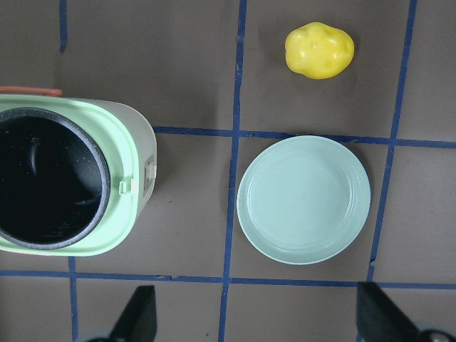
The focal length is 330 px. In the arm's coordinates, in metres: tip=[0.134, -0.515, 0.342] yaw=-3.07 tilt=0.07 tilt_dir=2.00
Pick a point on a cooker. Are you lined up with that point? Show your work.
Cooker: at (135, 164)
Spot straight below the gripper: (232, 173)
Gap right in the image ≈ -0.101 m
Gap up in the image ≈ 0.040 m
Image right, in the arm's axes = (cos(yaw), sin(yaw)) = (cos(-3.07), sin(-3.07)) = (-0.997, -0.072)
Image up, in the arm's axes = (-sin(yaw), cos(yaw)) = (0.072, -0.997)
Move = gap right × image right + gap up × image up = -0.101 × (-0.997, -0.072) + 0.040 × (0.072, -0.997) = (0.104, -0.033) m
Target = tip + move = (0.134, -0.515) + (0.104, -0.033) = (0.238, -0.548) m
Length of the move = √(0.104² + (-0.033)²) = 0.109 m
Lined up (within 0.02 m)? 0.109 ≥ 0.02, so no
